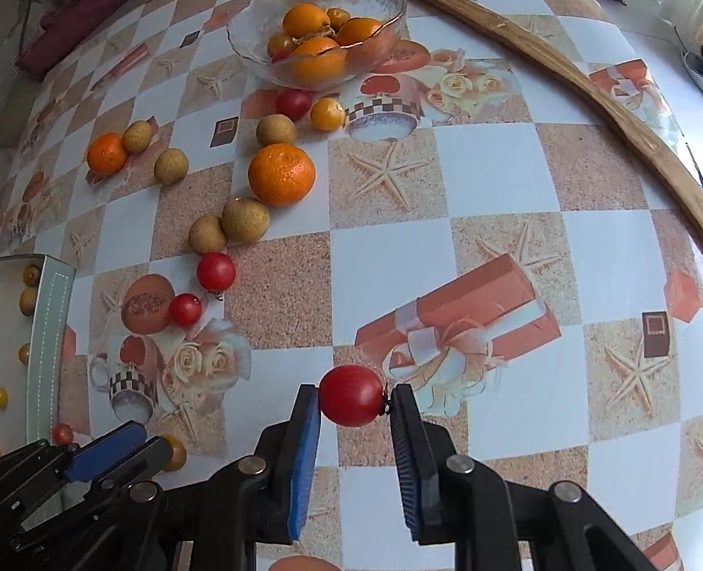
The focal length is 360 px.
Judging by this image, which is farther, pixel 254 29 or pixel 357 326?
pixel 254 29

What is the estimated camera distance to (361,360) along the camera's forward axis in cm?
17.9

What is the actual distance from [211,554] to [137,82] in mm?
411

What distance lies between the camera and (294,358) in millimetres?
186

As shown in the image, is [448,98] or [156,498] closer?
[156,498]

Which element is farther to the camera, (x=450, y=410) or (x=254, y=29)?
(x=254, y=29)

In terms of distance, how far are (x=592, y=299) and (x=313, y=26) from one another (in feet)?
0.841

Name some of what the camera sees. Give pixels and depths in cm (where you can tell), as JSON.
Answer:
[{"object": "red cherry tomato", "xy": [350, 394], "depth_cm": 11.4}, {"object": "glass bowl", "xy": [317, 42]}, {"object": "white tray", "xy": [0, 342]}]

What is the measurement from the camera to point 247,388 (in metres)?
0.187

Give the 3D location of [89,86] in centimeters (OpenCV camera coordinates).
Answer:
(-33.9, -26.5, 32.5)

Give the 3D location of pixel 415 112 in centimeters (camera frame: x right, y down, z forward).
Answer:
(4.0, -11.0, 20.8)

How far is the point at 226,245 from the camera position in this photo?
20.4 cm

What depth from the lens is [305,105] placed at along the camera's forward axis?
0.213 m

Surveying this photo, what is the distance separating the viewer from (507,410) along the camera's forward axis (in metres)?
0.158

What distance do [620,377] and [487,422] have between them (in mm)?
79

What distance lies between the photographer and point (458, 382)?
16.7cm

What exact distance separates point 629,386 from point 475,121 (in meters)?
0.177

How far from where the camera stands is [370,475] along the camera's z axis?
164 millimetres
